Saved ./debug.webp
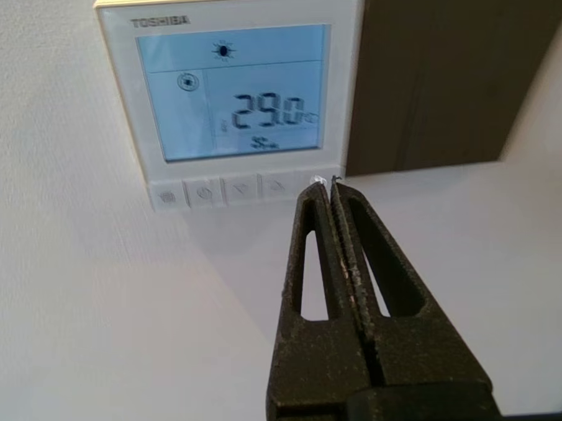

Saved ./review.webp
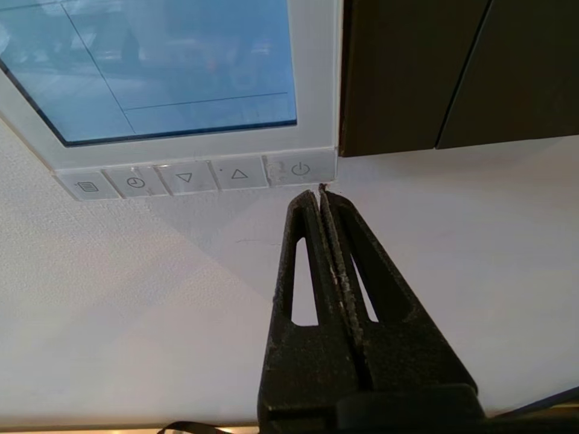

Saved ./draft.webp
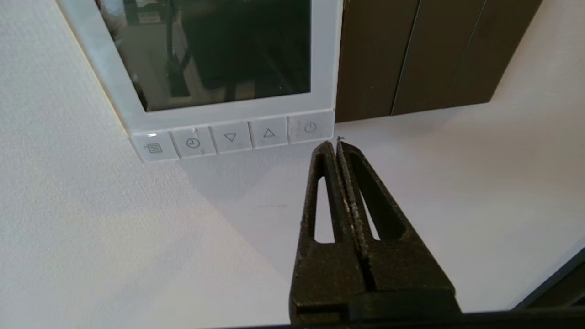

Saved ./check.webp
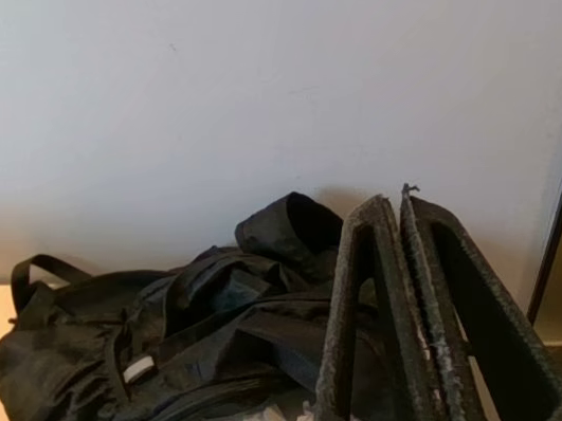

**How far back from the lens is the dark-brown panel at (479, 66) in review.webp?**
100 millimetres.

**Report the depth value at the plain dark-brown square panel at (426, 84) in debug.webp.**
173 millimetres.

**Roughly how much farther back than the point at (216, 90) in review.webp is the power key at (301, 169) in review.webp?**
24 millimetres.

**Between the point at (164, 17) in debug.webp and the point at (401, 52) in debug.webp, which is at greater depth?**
The point at (401, 52) in debug.webp.

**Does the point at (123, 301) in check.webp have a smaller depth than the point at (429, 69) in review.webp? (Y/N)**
N.

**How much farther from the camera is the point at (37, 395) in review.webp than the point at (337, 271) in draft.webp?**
391 millimetres.

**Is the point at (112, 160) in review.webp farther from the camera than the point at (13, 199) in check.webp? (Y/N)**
N.

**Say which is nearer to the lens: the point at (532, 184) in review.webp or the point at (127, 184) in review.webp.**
The point at (127, 184) in review.webp.

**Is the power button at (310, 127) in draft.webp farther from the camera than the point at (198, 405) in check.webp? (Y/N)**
N.

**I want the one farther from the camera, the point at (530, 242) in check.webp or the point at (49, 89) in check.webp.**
The point at (530, 242) in check.webp.

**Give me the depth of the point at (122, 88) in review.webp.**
95 millimetres.

